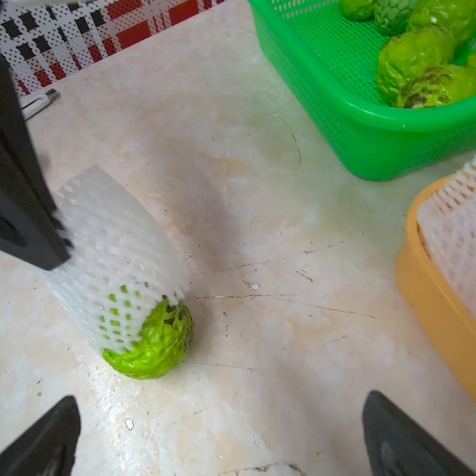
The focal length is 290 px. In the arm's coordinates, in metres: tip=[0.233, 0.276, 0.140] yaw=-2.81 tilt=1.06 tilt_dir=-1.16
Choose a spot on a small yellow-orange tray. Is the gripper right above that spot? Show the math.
Small yellow-orange tray: at (459, 337)
Spot straight below the gripper: (240, 438)
Gap right in the picture ≈ 0.139 m
Gap up in the picture ≈ 0.047 m
Picture right, in the arm's axes = (cos(yaw), sin(yaw)) = (cos(-2.81), sin(-2.81)) = (-0.946, -0.326)
Picture up, in the arm's axes = (-sin(yaw), cos(yaw)) = (0.326, -0.946)
Move = gap right × picture right + gap up × picture up = 0.139 × (-0.946, -0.326) + 0.047 × (0.326, -0.946) = (-0.116, -0.090) m
New position = tip + move = (0.233, 0.276) + (-0.116, -0.090) = (0.117, 0.186) m
Distance to move = √((-0.116)² + (-0.090)²) = 0.147 m
Lined up (within 0.02 m)? 0.147 ≥ 0.02, so no
